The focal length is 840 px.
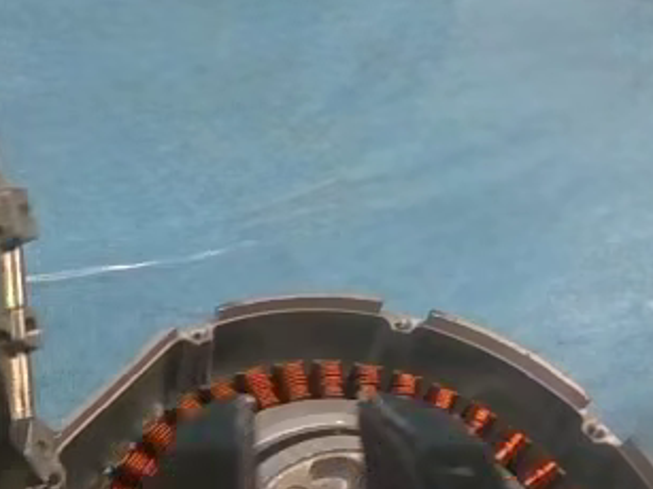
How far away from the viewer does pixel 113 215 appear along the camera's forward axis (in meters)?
0.197

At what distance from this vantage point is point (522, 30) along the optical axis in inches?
12.25

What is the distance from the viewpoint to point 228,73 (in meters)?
0.254

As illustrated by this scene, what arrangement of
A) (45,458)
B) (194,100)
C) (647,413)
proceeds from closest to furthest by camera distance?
(45,458), (647,413), (194,100)

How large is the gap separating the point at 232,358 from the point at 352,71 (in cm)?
15.4

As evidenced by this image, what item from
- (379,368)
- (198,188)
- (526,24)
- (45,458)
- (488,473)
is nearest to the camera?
(488,473)

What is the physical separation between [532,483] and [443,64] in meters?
0.179

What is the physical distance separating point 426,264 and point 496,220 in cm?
3.0

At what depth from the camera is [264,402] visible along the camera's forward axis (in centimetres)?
12.9

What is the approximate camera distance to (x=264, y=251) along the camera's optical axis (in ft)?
0.649

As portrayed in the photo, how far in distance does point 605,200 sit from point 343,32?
101 millimetres

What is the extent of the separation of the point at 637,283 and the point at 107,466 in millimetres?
149

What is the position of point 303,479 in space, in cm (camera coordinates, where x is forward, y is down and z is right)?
(11.9, 3.4, -0.3)

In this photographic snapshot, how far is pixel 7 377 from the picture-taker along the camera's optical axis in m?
0.105

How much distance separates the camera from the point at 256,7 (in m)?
0.288

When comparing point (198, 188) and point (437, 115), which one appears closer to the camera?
point (198, 188)

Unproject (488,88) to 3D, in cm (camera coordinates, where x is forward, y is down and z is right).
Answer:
(27.6, -4.8, 4.9)

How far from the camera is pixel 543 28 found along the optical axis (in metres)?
0.315

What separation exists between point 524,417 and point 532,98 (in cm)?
16.2

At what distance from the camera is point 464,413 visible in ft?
0.445

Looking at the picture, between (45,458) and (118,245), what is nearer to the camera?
(45,458)

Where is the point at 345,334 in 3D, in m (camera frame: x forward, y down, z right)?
(0.139, 0.015, 0.003)
